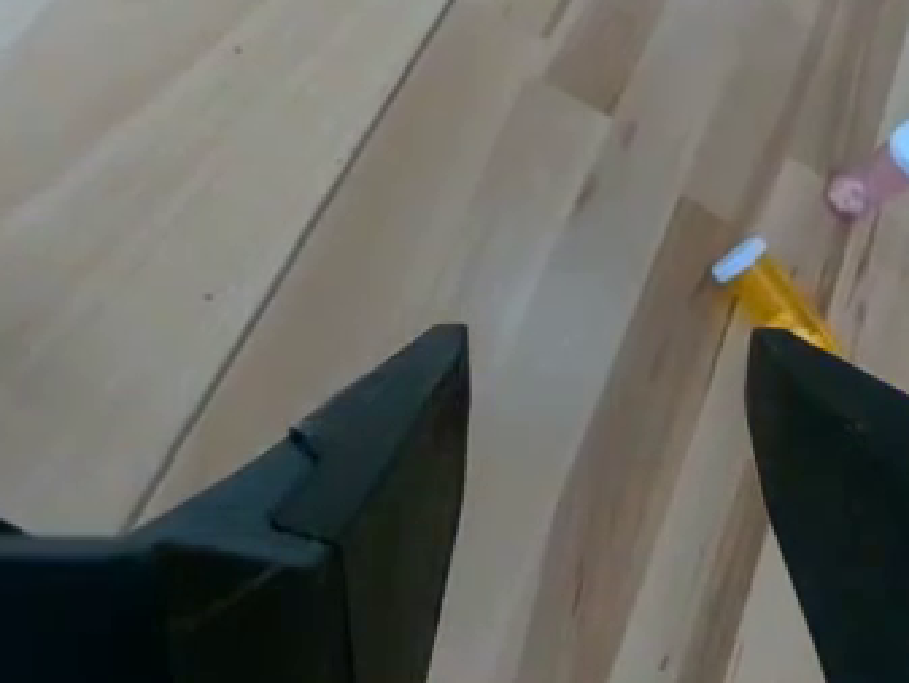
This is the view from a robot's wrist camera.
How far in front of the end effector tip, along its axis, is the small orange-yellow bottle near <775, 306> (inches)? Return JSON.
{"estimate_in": 10.1}

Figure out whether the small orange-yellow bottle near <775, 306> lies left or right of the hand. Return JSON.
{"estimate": "right"}

